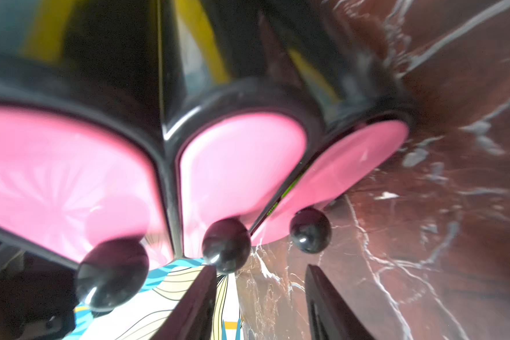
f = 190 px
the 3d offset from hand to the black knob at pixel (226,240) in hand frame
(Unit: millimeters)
20mm left, 0mm up and 20mm forward in the hand's frame.
